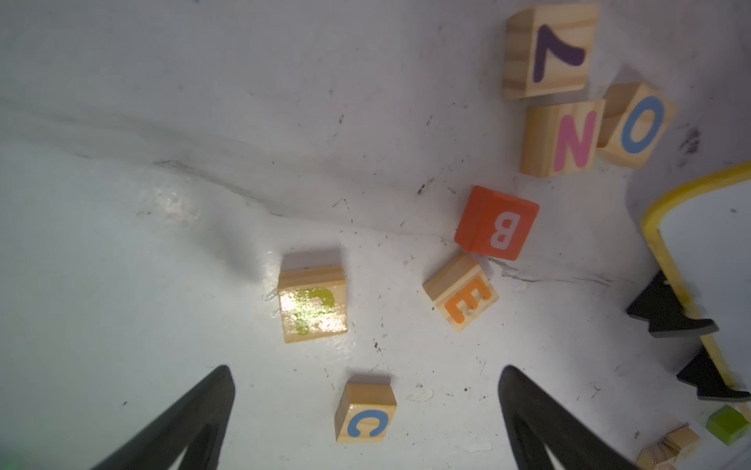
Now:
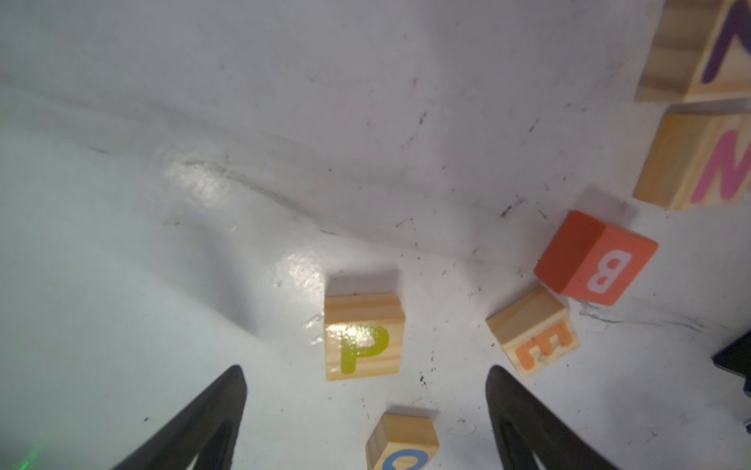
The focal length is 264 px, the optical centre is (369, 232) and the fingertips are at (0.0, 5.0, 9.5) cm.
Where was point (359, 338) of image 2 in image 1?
[310, 303]
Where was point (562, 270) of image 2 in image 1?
[470, 233]
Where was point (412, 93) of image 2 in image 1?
[330, 99]
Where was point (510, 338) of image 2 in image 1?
[438, 295]
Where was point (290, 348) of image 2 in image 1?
[254, 322]
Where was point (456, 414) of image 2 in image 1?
[413, 379]
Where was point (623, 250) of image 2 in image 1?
[512, 212]
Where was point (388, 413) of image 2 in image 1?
[350, 382]
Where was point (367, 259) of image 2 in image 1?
[313, 236]
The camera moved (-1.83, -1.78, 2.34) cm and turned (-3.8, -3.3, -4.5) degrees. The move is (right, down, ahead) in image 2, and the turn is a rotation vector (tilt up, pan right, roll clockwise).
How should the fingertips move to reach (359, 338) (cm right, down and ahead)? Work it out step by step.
Same point in image 1: (310, 303)
Lens distortion: small
With the camera's turn undone = (310, 303) rotated by (3.8, 3.3, 4.5) degrees = (322, 280)
Disparity in y = 280 − 338 = -58 px
Pixels from centre = 280 − 232 = 48 px
Depth = (focal length × move down − pixels from centre × move ahead) ÷ disparity = (264 × (-1.78) − 48 × 2.34) ÷ (-58) = (-469.92 − 112.32) ÷ (-58) = -582.24 ÷ (-58) = 10.0 cm
Right of the camera ≈ -0.4 cm
Down from the camera ≈ 3.8 cm
From the fingertips = (right, down, depth) − fingertips = (-0.4, 3.8, 10.0) − (0.0, 5.0, 9.5) = (-0.4, -1.2, 0.5) cm
If I closed now, would that point be between the fingertips? maybe
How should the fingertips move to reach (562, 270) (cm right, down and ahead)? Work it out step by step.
Same point in image 1: (470, 233)
Lens distortion: small
With the camera's turn undone = (470, 233) rotated by (3.8, 3.3, 4.5) degrees = (488, 224)
Disparity in x = 488 − 562 = -74 px
Pixels from centre = 488 − 369 = 119 px
Depth = (focal length × move right − pixels from centre × move ahead) ÷ disparity = (264 × (-1.83) − 119 × 2.34) ÷ (-74) = (-483.12 − 278.46) ÷ (-74) = -761.58 ÷ (-74) = 10.3 cm
Right of the camera = (x − centre x) × depth ÷ focal length = (562 − 369) × 10.3 ÷ 264 = 7.5 cm
Down from the camera = (y − centre y) × depth ÷ focal length = (270 − 232) × 10.3 ÷ 264 = 1.5 cm
From the fingertips = (right, down, depth) − fingertips = (7.5, 1.5, 10.3) − (0.0, 5.0, 9.5) = (7.5, -3.5, 0.8) cm
If I closed now, would that point be between the fingertips? no
